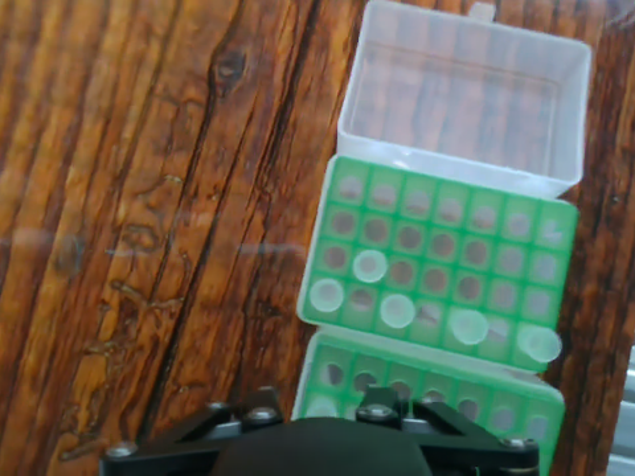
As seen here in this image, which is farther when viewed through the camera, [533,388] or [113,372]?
[113,372]

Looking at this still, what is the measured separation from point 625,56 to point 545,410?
0.278 metres

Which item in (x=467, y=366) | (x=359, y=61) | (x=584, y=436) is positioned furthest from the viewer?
(x=584, y=436)

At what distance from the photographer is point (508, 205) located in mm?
290

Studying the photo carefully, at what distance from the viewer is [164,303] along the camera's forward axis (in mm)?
431

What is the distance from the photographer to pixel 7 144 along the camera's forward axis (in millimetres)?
437

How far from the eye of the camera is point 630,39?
42.3 cm

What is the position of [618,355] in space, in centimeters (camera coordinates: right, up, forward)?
(21.3, -8.3, 42.1)

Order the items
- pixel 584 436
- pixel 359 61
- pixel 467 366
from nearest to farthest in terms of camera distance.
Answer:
pixel 467 366
pixel 359 61
pixel 584 436

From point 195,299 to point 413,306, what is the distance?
0.665ft

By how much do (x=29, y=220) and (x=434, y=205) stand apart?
301 millimetres

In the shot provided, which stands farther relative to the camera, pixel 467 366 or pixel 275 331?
pixel 275 331

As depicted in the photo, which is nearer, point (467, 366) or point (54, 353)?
point (467, 366)

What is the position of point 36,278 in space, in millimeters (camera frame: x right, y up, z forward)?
(-201, -29, 435)

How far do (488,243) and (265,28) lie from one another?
0.243m

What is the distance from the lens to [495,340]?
0.285 m

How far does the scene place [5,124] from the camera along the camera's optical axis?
43.8cm

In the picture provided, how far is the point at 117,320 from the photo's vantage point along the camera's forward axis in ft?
1.418

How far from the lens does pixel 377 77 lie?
0.428 metres

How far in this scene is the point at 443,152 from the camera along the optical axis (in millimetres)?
426

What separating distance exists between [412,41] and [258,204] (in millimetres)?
156

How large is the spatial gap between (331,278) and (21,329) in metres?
0.267

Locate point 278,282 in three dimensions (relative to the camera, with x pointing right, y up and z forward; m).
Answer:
(-0.028, -0.032, 0.429)
